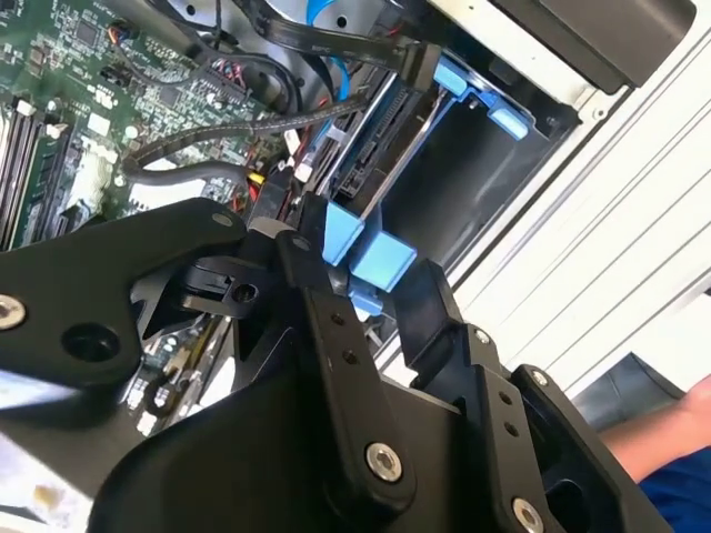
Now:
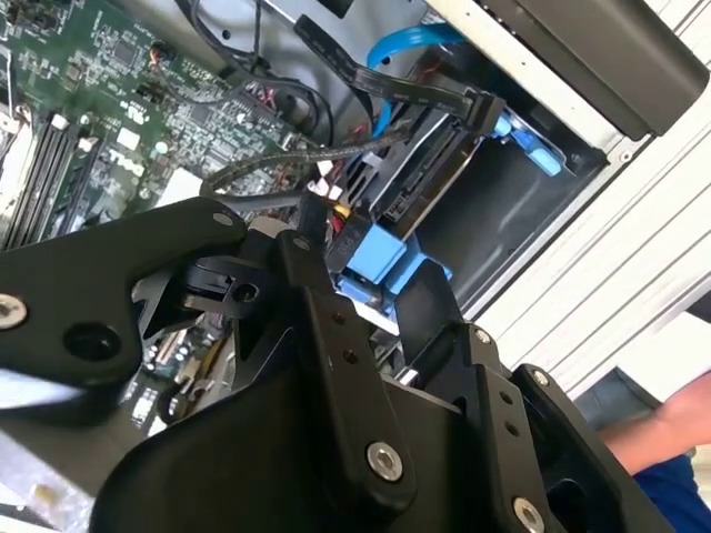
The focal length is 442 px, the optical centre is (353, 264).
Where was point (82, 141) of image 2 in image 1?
[49, 128]
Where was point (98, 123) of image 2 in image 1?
[67, 109]
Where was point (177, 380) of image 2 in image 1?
[165, 370]
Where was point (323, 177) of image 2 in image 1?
[292, 155]
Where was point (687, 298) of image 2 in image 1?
[705, 279]
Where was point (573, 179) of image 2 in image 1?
[547, 143]
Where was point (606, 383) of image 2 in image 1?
[624, 371]
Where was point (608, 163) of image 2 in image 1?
[580, 122]
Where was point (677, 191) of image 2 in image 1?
[690, 162]
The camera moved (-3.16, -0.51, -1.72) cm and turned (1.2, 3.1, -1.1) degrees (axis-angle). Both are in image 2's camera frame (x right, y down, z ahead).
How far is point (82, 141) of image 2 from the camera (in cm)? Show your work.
In image 1: (49, 128)
Lens distortion: small
With the camera's turn undone = (49, 128) rotated by (-1.2, -3.1, 1.1) degrees = (17, 127)
Shift in x = 17 − 82 = -65 px
Pixels from centre = 17 − 353 = -336 px
Depth = (focal length × move right − pixels from centre × move ahead) / shift = (442 × (-3.16) − (-336) × (-1.72)) / (-65) = (-1396.72 − 577.92) / (-65) = -1974.64 / (-65) = 30.4 cm
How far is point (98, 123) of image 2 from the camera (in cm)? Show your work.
In image 1: (67, 109)
Lens distortion: small
With the camera's turn undone = (67, 109) rotated by (-1.2, -3.1, 1.1) degrees = (37, 108)
Shift in x = 37 − 98 = -61 px
Pixels from centre = 37 − 353 = -316 px
Depth = (focal length × move right − pixels from centre × move ahead) / shift = (442 × (-3.16) − (-316) × (-1.72)) / (-61) = (-1396.72 − 543.52) / (-61) = -1940.24 / (-61) = 31.8 cm
